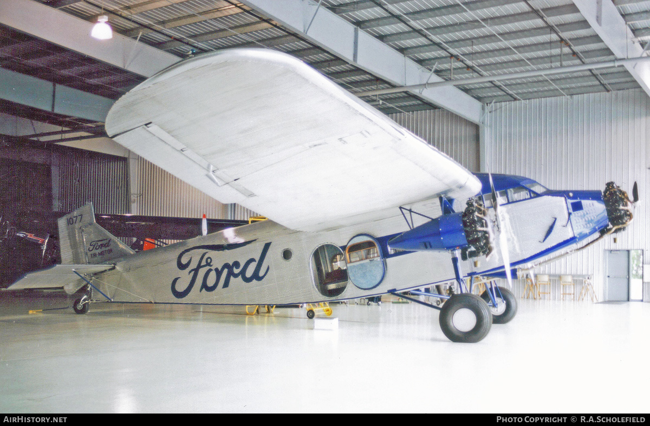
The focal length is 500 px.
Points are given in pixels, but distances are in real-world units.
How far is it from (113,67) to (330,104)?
1504cm

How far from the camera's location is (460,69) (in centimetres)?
1839

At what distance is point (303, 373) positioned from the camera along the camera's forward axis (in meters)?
5.48

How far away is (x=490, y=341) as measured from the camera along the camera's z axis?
26.2 ft

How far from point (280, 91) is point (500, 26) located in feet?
41.6

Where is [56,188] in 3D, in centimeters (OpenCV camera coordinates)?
(-1328, -121, 2477)

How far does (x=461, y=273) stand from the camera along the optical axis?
7.93 metres

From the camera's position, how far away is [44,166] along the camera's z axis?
24.0 metres

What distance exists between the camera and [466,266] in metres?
8.19

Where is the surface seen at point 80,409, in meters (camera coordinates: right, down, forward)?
(-1.97, 1.58, 4.03)

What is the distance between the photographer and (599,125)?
65.2 ft

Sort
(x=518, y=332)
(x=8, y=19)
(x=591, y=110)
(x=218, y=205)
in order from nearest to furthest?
1. (x=518, y=332)
2. (x=8, y=19)
3. (x=591, y=110)
4. (x=218, y=205)

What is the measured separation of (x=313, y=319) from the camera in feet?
34.1

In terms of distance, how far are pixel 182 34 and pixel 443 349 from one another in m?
12.2

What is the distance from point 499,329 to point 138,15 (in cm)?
1216

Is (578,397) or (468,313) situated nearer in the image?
(578,397)

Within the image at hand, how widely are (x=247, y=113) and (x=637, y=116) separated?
19.6m

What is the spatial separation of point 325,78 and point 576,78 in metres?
17.9

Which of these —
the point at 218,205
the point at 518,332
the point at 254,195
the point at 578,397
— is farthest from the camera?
the point at 218,205

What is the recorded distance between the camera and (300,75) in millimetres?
4105

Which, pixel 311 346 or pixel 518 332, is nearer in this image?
pixel 311 346

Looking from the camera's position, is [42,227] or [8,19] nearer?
[8,19]

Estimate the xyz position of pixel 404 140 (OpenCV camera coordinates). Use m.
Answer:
(0.89, -0.81, 5.61)
